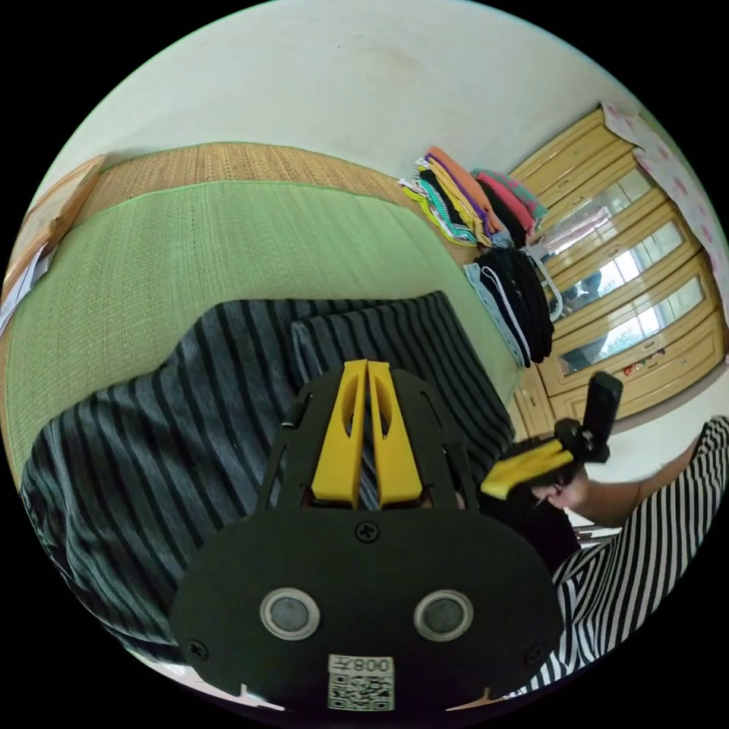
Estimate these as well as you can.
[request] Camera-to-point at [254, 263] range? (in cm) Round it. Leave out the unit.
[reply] 26
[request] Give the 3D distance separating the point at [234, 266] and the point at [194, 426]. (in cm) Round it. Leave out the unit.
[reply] 22
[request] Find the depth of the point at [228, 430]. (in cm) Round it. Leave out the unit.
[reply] 17
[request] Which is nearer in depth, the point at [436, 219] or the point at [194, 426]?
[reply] point at [194, 426]
